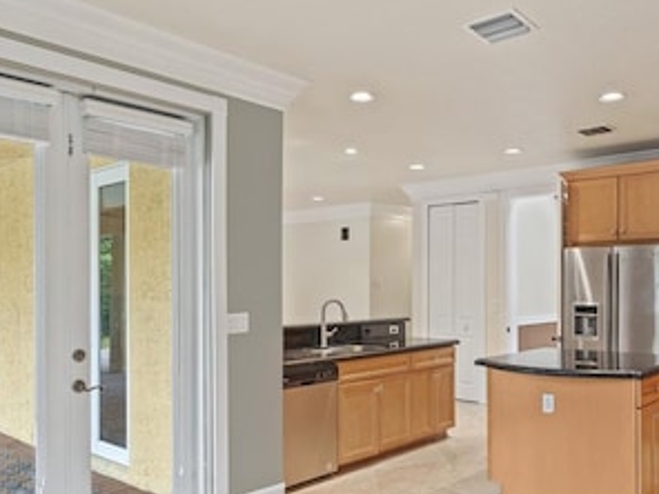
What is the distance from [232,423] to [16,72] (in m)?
1.98

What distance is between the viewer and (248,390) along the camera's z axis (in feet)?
11.8

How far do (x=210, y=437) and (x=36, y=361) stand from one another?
97 cm

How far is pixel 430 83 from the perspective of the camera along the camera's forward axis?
3844 mm

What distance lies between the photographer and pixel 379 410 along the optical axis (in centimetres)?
461

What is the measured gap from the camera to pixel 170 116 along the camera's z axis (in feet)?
11.2

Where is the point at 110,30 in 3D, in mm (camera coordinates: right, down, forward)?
(-978, -961, 3049)

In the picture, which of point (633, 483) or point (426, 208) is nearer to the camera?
point (633, 483)

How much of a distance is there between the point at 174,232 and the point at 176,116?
23.6 inches

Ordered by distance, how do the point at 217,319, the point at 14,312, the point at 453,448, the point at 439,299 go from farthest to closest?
the point at 439,299
the point at 453,448
the point at 217,319
the point at 14,312

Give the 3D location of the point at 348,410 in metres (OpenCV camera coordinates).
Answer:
(0.14, 1.16, 4.37)

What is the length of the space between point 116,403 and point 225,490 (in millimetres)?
767

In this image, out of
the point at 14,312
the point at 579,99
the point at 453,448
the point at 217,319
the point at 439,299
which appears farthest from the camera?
the point at 439,299

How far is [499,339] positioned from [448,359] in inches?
65.5

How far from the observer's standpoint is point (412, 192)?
7.48m

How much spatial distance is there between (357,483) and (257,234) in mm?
1793

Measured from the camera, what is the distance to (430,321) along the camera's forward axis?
7.30 m

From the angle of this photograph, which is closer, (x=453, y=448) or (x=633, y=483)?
(x=633, y=483)

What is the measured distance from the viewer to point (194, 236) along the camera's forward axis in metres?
3.47

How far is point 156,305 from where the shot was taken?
3.43m

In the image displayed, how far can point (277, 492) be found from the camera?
369 cm

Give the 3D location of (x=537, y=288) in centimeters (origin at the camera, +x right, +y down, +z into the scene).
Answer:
(246, 51, 732)

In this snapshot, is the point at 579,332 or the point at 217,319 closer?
the point at 217,319
